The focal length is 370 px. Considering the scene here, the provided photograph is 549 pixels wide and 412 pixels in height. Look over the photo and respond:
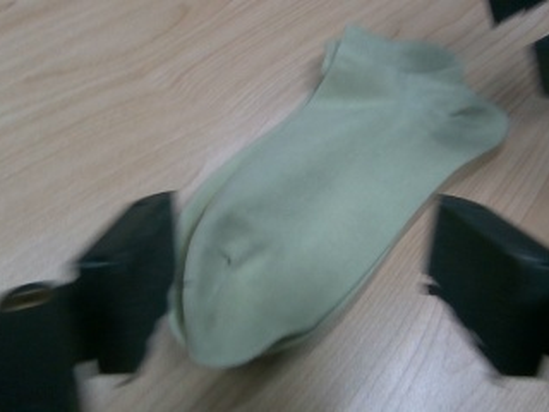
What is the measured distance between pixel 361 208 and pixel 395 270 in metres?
0.03

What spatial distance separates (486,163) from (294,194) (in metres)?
0.10

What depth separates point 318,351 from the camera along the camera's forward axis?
0.14m

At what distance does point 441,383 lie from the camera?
13.8 centimetres

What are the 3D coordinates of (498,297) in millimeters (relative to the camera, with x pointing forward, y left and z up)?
(72, -43, -18)

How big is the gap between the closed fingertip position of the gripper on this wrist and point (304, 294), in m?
0.04

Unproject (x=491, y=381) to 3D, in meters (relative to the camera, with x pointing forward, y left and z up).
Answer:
(0.140, -0.082, -0.066)

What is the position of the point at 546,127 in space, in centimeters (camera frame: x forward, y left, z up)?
(20.6, -15.0, 4.3)

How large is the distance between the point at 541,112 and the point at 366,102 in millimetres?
107

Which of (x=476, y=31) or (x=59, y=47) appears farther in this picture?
(x=476, y=31)

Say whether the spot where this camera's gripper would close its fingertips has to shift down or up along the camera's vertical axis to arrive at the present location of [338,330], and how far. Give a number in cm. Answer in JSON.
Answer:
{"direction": "down", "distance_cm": 4.0}

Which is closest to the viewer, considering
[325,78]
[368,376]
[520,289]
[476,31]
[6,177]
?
[520,289]

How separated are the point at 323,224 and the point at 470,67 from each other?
14.5cm

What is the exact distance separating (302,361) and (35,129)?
0.16m

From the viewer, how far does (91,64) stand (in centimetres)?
19.2

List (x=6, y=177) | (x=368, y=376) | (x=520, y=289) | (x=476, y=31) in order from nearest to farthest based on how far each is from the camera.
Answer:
(x=520, y=289)
(x=368, y=376)
(x=6, y=177)
(x=476, y=31)

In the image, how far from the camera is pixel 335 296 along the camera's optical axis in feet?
0.49

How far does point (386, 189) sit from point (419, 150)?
0.099 ft

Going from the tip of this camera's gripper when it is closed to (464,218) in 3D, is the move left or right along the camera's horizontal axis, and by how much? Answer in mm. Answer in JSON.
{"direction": "right", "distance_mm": 34}

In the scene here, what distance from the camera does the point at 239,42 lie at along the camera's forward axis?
21.2 centimetres

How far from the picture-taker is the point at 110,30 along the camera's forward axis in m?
0.21

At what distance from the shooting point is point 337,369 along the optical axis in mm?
136

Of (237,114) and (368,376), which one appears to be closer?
(368,376)

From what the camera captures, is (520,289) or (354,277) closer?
(520,289)

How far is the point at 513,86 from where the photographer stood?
0.22 m

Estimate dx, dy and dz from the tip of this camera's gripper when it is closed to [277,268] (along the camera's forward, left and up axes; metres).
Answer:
(0.035, 0.007, -0.017)

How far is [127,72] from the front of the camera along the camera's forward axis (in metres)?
0.19
